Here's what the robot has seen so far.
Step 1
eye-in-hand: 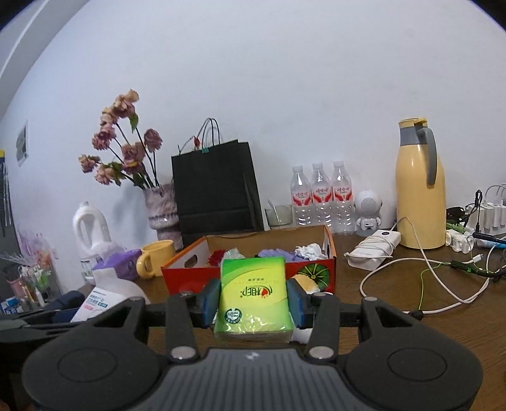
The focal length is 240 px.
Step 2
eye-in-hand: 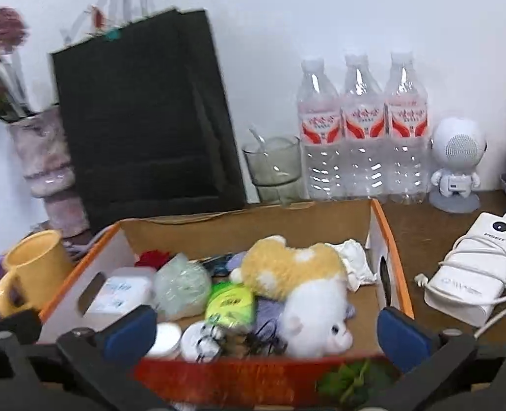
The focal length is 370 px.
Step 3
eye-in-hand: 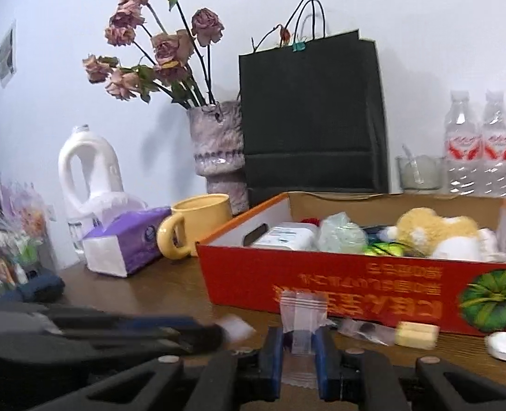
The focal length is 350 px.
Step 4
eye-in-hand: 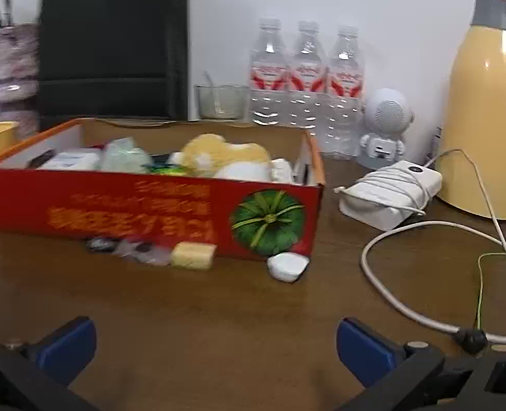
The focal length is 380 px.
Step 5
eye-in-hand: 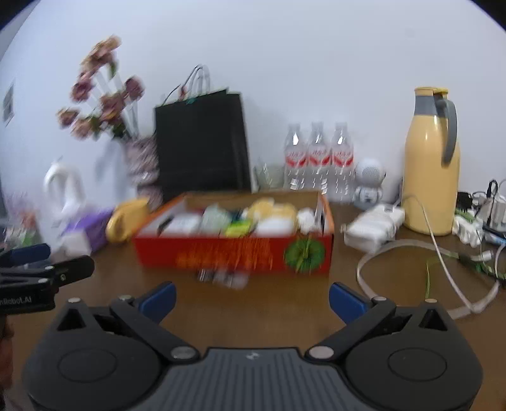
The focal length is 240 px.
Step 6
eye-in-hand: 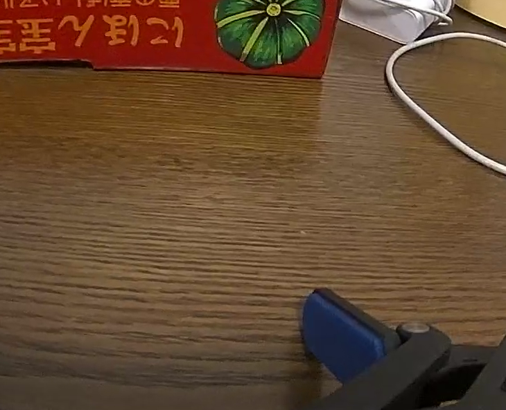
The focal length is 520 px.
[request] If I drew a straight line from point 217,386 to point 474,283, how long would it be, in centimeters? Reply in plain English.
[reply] It comes to 11.0 cm.
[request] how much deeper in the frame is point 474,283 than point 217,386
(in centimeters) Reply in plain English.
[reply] That's about 4.7 cm.
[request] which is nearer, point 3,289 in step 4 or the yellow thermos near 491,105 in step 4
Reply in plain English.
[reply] It looks like point 3,289 in step 4 is nearer.
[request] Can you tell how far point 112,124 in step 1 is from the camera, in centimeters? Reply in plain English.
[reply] 62.2 cm from the camera.
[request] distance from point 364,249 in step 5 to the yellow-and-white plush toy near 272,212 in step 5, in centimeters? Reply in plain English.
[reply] About 18.0 cm apart.
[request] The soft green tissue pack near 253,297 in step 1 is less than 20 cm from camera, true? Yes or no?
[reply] yes
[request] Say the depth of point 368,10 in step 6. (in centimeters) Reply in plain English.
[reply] Maybe 36.1 cm.
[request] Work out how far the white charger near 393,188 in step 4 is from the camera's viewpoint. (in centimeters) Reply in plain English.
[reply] Roughly 41.6 cm from the viewpoint.
